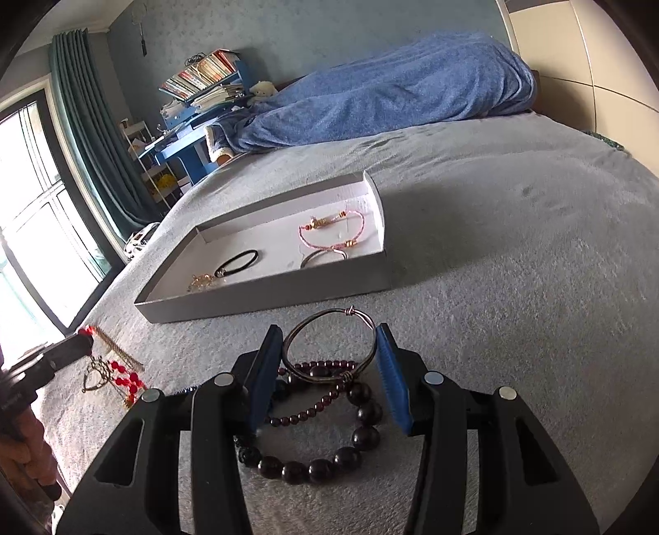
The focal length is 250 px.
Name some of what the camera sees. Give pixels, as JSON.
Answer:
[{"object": "dark bead bracelet", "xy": [315, 464]}, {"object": "thin garnet strand", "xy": [317, 405]}, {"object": "metal wire bangle", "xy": [330, 346]}]

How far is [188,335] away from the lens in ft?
0.744

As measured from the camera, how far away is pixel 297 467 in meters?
0.101

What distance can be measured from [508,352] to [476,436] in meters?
0.056

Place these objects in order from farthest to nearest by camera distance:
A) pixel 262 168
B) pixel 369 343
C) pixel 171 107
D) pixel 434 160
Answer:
pixel 171 107 → pixel 262 168 → pixel 434 160 → pixel 369 343

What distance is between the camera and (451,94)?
632 millimetres

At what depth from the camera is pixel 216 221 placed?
1.244 ft

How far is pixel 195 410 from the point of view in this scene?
0.060 metres

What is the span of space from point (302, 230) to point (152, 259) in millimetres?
355

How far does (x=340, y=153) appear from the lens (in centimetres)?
58.2

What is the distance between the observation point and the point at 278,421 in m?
0.130

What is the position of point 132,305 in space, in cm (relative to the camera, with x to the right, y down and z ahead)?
(-32.2, 5.9, 32.7)

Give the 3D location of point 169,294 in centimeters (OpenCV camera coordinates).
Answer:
(-21.6, 3.3, 30.0)

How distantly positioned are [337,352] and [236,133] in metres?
1.098

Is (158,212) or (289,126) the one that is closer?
(289,126)

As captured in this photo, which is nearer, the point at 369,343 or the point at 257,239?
the point at 369,343

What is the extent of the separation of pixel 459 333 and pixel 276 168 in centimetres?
64.1

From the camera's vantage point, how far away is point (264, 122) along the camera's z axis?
91.6cm
